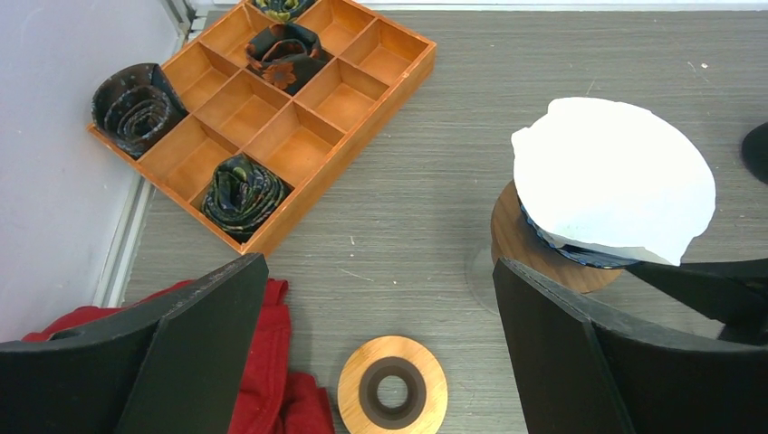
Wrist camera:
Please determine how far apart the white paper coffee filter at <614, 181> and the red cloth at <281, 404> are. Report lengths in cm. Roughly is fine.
It comes to 31 cm.
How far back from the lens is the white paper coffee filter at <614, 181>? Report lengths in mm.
Somewhere near 213 mm.
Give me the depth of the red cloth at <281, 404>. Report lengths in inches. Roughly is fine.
The red cloth at <281, 404> sits about 13 in away.
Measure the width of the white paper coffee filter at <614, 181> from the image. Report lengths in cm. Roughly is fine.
Looks like 11 cm.
